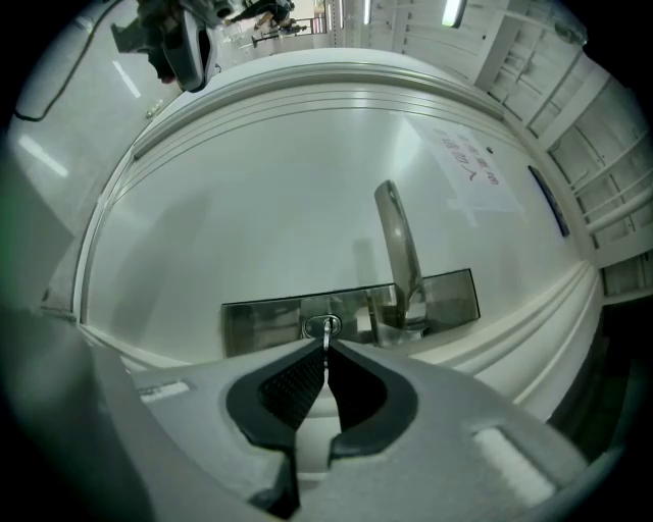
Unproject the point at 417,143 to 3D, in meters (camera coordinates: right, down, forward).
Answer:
(0.186, -0.241, 0.245)

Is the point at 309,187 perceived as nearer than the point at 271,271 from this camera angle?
No

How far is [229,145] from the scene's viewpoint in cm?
27.3

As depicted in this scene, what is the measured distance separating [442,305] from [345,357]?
5.84 inches

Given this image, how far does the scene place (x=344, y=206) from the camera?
7.94 inches

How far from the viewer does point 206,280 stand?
0.589ft

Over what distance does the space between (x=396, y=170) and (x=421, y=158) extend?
3.03 inches

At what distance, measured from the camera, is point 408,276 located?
0.110 metres

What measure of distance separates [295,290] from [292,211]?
10.7cm

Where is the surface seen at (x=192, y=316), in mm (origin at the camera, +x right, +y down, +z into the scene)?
(-188, 79, 165)

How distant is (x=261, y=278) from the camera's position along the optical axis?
0.177 metres

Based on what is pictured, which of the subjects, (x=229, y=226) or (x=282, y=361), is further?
(x=229, y=226)

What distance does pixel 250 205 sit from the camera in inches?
8.30

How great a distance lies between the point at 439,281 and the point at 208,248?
0.317 m

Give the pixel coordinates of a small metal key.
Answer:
[328, 331]

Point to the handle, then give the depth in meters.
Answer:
[396, 245], 0.120 meters

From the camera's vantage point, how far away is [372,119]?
0.273 metres

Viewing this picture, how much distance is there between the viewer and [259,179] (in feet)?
0.742

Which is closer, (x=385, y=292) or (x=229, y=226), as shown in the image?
(x=385, y=292)
